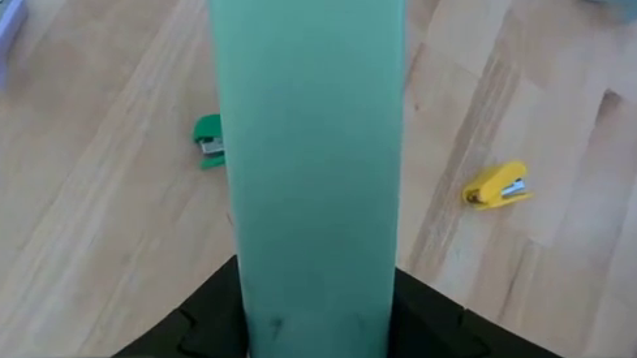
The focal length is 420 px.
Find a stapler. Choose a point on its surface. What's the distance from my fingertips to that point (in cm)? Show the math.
Where the fingertips would meet: at (304, 271), depth ≈ 11.0 cm
Stapler: at (494, 190), depth ≈ 24.9 cm
Forward = object depth - fingertip depth = 24.9 - 11.0 = 13.9 cm
Right of the fingertips ≈ 12.6 cm
Down from the fingertips ≈ -2.3 cm
Total distance = √(forward² + right² + down²) = √(13.9² + 12.6² + (-2.3)²) = 18.9 cm
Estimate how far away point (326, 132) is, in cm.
6.4
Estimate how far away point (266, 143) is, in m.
0.064
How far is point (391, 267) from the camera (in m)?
0.075
